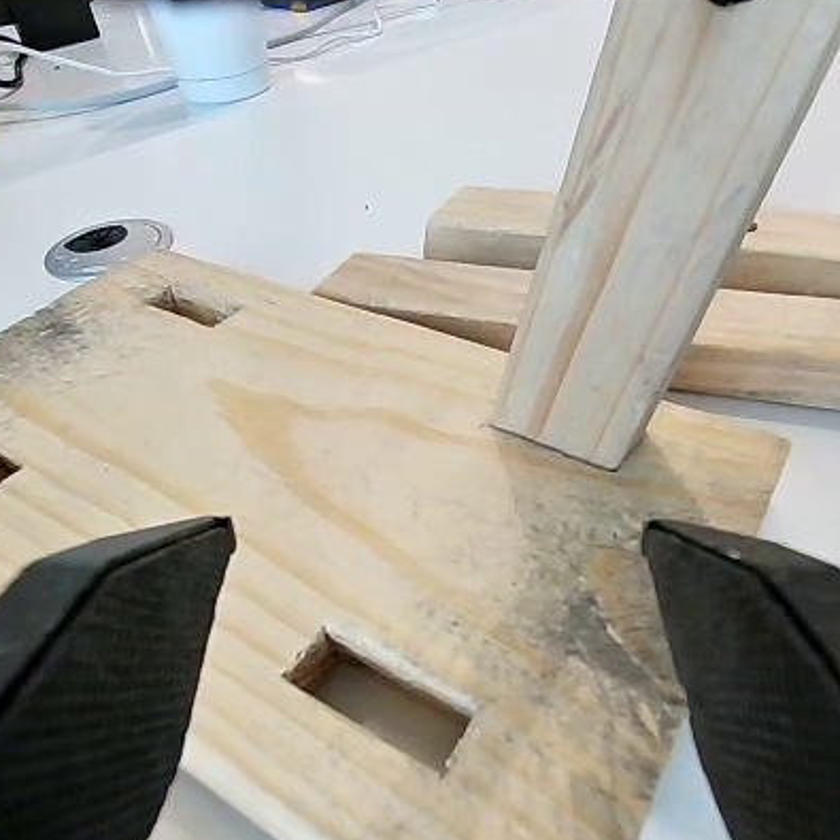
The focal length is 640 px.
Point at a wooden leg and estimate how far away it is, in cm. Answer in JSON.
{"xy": [702, 90], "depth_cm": 11.2}
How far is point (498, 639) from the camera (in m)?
0.127
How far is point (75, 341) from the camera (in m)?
0.207
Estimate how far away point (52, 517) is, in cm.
15.6
